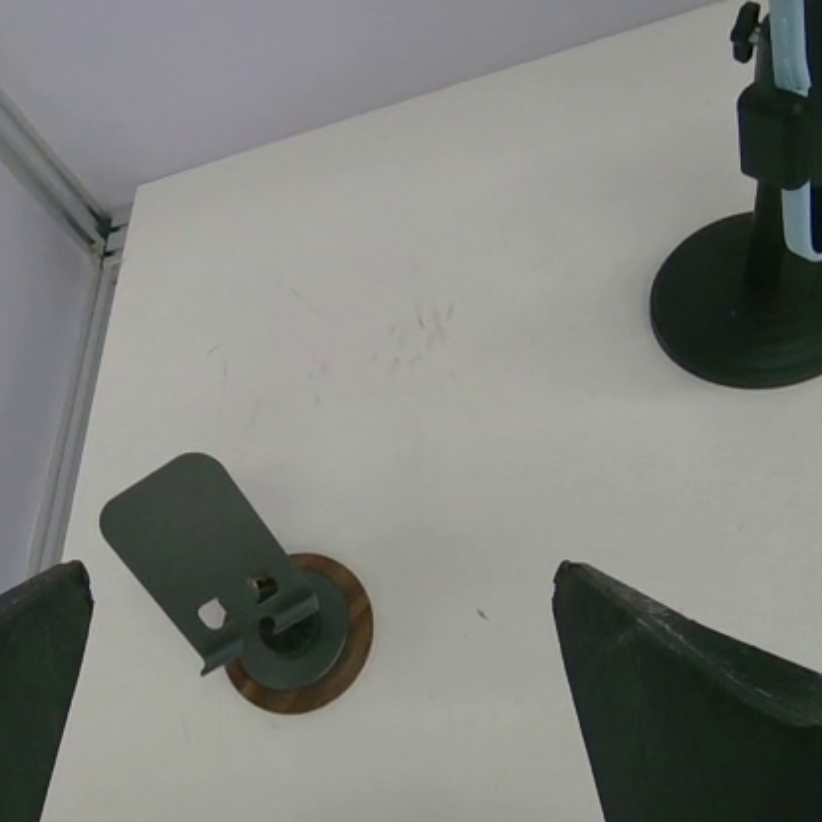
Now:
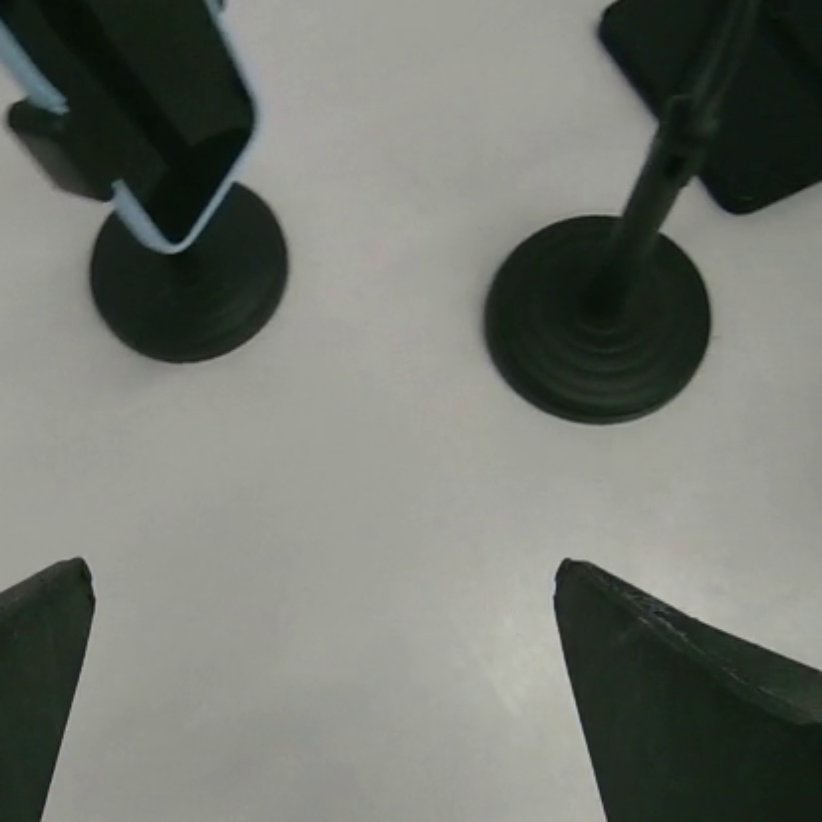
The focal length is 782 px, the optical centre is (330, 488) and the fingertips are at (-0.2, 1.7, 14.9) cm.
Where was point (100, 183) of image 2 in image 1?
[796, 172]
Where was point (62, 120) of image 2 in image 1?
[802, 102]
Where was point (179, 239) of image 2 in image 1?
out of view
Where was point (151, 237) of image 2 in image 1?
[804, 238]
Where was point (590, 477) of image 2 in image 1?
out of view
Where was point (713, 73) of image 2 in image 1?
out of view
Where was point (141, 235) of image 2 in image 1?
[796, 233]
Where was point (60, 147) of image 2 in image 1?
[784, 129]
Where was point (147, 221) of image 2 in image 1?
[808, 222]
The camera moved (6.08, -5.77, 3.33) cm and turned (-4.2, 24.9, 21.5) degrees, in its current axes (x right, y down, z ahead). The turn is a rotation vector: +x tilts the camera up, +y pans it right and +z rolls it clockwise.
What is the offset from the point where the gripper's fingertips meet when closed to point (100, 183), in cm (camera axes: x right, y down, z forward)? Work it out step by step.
Match in image 1: (796, 172)
Lens distortion: small
With the camera's turn undone = (796, 172) rotated by (4.2, -24.9, -21.5) degrees = (286, 65)
Parallax in x = 286 - 100 = 186 px
Pixels from centre = 286 - 330 = -44 px
Depth = (focal length * move right - pixels from centre * move ahead) / parallax = (782 * 6.08 - (-44) * 3.33) / 186 = (4754.56 - (-146.52)) / 186 = 4901.08 / 186 = 26.3 cm
Right of the camera: about -7.8 cm
Down from the camera: about -10.4 cm
Offset = (right, down, depth) - fingertips = (-7.8, -10.4, 26.3) - (-0.2, 1.7, 14.9) = (-7.6, -12.1, 11.4) cm
Between the fingers? no
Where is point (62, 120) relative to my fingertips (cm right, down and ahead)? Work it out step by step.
Match in image 1: (802, 102)
Lens distortion: small
With the camera's turn undone = (802, 102) rotated by (4.2, -24.9, -21.5) degrees = (268, -2)
Parallax in x = 268 - 62 = 206 px
Pixels from centre = 268 - 330 = -62 px
Depth = (focal length * move right - pixels from centre * move ahead) / parallax = (782 * 6.08 - (-62) * 3.33) / 206 = (4754.56 - (-206.46)) / 206 = 4961.02 / 206 = 24.1 cm
Right of the camera: about -8.4 cm
Down from the camera: about -11.5 cm
Offset = (right, down, depth) - fingertips = (-8.4, -11.5, 24.1) - (-0.2, 1.7, 14.9) = (-8.2, -13.2, 9.2) cm
Between the fingers? no
